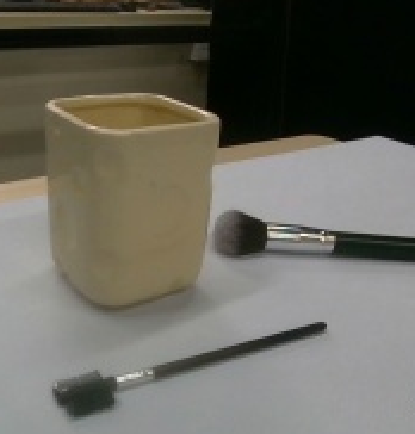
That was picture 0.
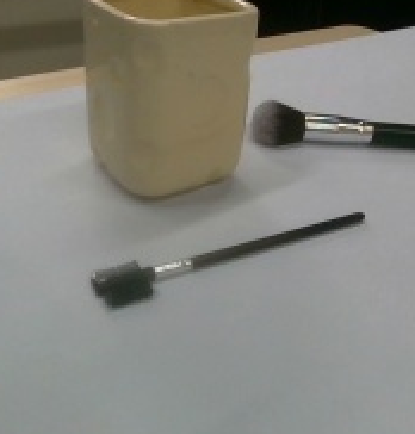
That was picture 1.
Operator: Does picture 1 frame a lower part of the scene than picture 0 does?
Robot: yes
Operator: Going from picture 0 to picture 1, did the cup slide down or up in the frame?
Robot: up
